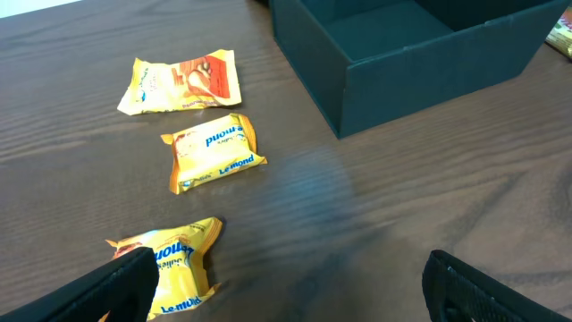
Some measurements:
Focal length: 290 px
Stitching this image onto the right end of a panorama, would the box seen at (388, 56) sit nearer the stitch line than the far edge?
(a) no
(b) yes
a
Would swinging the camera right bring the box seen at (388, 56) closer to the middle of the image?
(a) no
(b) yes
b
